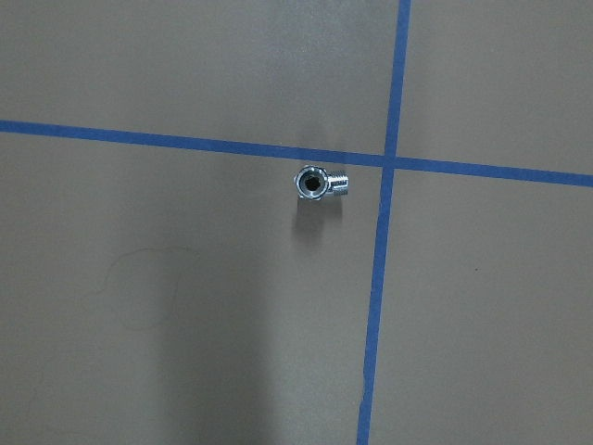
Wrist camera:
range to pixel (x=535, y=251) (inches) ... 14.3
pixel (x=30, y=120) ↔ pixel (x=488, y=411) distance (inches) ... 18.2
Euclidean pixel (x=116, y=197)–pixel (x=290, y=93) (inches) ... 6.8
